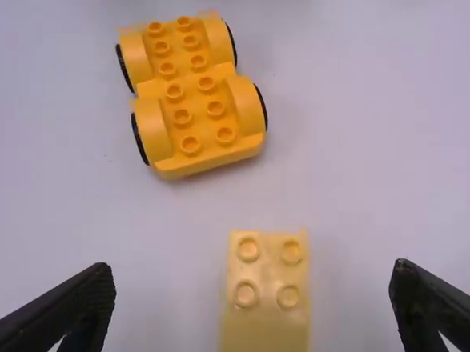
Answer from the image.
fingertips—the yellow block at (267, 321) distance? It's 1.0 inches.
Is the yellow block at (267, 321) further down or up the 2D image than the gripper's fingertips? The yellow block at (267, 321) is further down in the 2D image.
